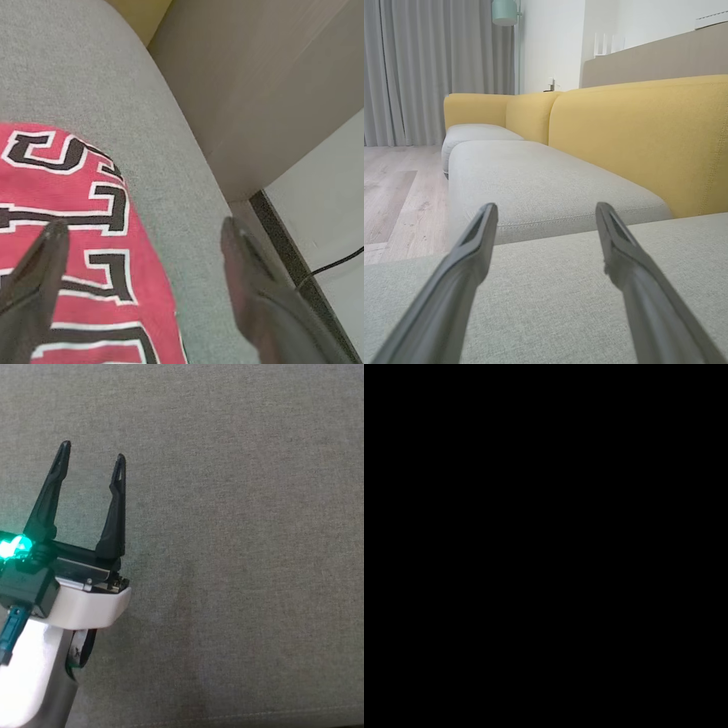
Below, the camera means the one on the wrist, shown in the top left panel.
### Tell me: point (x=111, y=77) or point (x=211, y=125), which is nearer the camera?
point (x=111, y=77)

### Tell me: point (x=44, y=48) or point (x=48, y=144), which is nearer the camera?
point (x=48, y=144)

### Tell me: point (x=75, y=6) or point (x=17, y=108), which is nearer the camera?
point (x=17, y=108)

